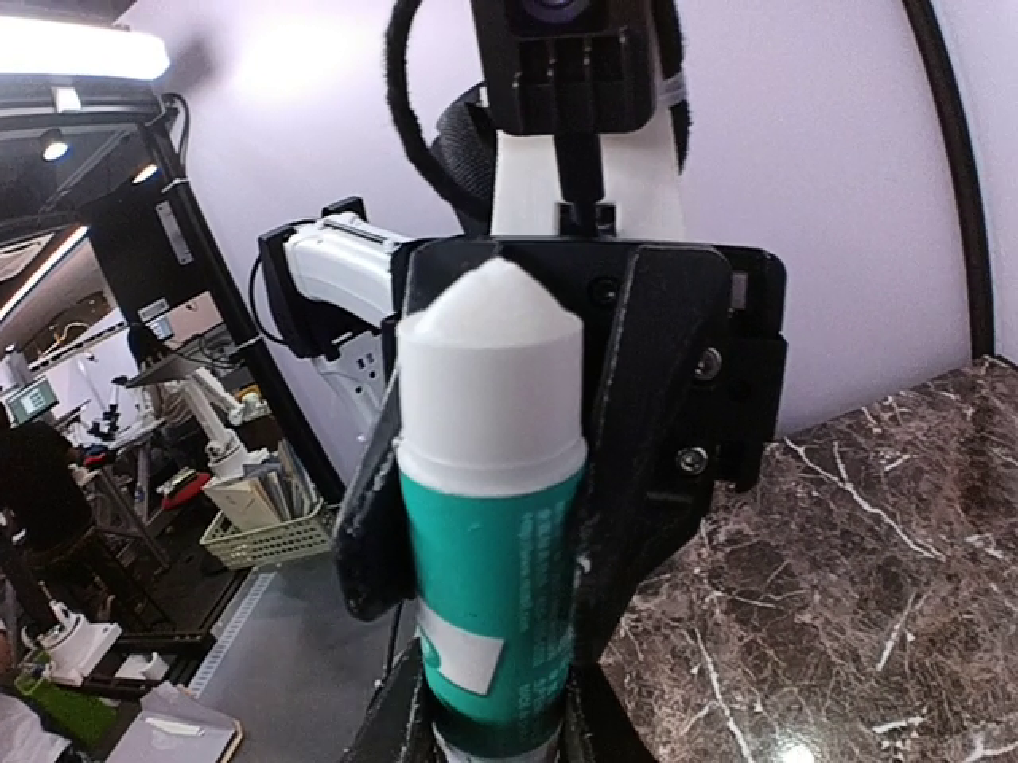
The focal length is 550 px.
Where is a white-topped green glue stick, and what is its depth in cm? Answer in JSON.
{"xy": [493, 449], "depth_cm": 5.5}
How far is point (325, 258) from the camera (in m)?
0.361
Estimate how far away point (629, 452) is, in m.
0.067
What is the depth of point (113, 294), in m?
0.711
